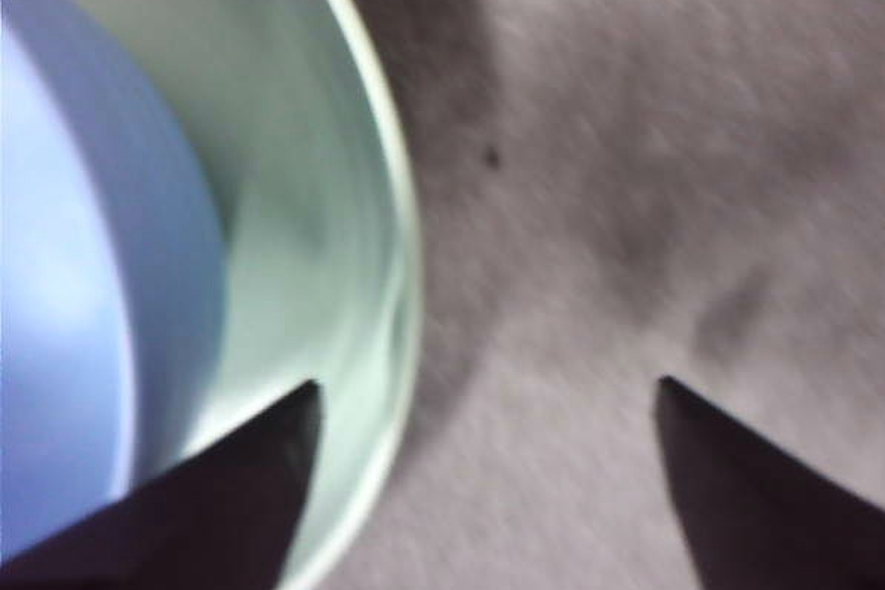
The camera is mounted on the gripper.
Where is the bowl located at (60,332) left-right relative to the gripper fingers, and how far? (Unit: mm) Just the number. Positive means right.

-102

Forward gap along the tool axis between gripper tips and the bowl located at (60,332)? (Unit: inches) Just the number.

1.5

